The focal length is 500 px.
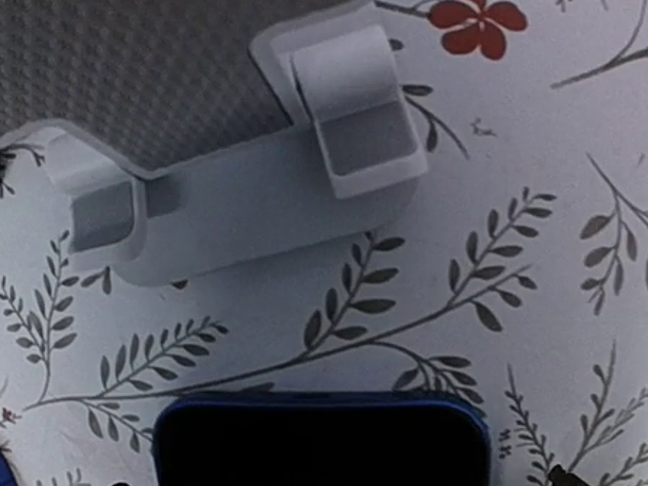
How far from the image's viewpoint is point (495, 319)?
93 mm

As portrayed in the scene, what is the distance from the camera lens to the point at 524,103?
0.09m

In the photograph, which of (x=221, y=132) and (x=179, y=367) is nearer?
(x=221, y=132)

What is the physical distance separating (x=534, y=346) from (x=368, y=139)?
53 mm

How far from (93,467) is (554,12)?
5.96 inches

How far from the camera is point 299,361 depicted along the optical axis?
9.9 centimetres

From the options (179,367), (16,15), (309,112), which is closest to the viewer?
(16,15)

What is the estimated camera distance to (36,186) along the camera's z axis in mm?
106

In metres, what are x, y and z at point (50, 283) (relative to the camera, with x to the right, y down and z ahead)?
(-0.066, 0.009, 0.107)

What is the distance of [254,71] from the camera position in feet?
0.21

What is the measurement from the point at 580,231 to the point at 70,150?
0.322ft

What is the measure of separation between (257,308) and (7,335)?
0.07m

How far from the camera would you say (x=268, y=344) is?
0.10m

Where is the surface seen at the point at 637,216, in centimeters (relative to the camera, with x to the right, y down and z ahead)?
(6.4, -0.6, 8.8)

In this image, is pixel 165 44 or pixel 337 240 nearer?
pixel 165 44

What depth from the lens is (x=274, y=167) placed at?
3.78 inches

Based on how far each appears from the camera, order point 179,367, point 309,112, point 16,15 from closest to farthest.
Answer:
point 16,15 → point 309,112 → point 179,367

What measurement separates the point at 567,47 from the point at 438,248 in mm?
51

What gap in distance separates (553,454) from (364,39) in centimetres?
9.1

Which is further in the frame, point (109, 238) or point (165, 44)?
point (109, 238)

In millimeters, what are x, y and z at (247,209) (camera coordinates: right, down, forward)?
(-15, -7, 98)

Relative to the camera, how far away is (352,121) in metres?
0.08

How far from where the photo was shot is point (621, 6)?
86 millimetres
